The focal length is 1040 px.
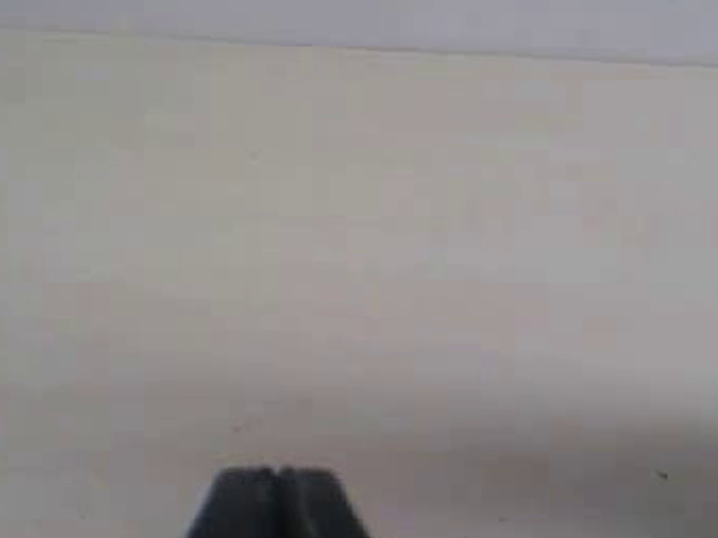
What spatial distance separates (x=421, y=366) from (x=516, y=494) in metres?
0.072

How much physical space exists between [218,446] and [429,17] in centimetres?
38.5

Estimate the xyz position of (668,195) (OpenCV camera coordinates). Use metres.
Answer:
(0.158, -0.038, 0.551)

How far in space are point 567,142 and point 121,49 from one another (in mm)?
279

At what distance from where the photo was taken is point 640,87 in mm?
660

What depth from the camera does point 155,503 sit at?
348 millimetres

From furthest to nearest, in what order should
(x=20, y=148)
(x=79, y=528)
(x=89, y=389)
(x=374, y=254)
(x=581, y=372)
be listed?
(x=20, y=148) > (x=374, y=254) > (x=581, y=372) > (x=89, y=389) > (x=79, y=528)

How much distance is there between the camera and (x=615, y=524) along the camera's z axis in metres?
0.361

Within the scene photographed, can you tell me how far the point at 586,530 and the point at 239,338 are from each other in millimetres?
153

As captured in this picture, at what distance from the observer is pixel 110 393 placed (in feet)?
1.279

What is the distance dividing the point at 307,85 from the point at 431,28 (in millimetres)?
102

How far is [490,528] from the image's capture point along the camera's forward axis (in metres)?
0.354

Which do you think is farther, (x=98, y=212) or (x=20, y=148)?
(x=20, y=148)

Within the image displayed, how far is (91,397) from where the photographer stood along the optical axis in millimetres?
387

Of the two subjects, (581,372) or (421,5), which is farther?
(421,5)

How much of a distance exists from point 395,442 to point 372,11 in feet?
1.195

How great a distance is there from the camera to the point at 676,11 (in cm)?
67.6

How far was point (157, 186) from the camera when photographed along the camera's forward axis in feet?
1.692

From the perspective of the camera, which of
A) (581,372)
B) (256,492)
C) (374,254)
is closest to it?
(256,492)

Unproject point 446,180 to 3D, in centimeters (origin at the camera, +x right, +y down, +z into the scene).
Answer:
(4.5, -4.6, 54.6)

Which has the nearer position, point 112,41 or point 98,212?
point 98,212

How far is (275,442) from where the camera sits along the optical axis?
37.6cm

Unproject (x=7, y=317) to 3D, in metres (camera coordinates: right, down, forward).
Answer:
(-0.145, 0.020, 0.420)
